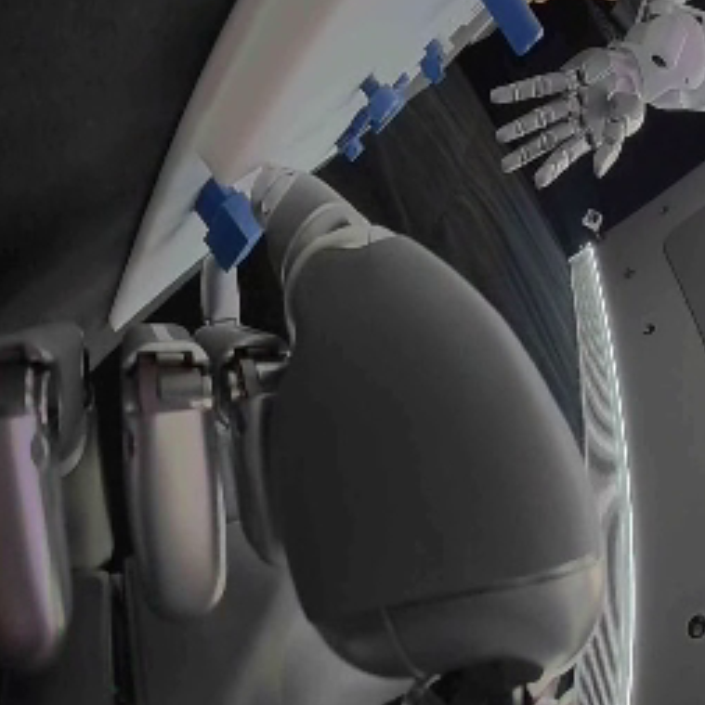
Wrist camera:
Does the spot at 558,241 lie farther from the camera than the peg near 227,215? yep
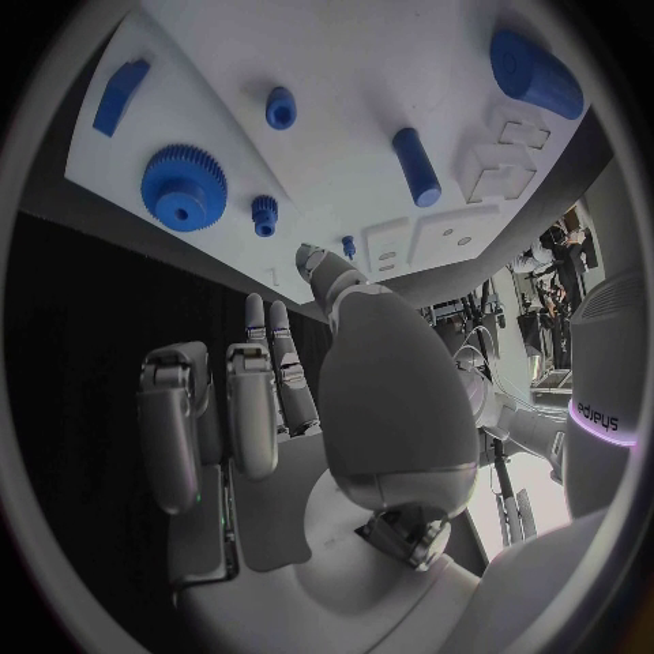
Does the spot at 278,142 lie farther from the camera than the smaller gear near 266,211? nope
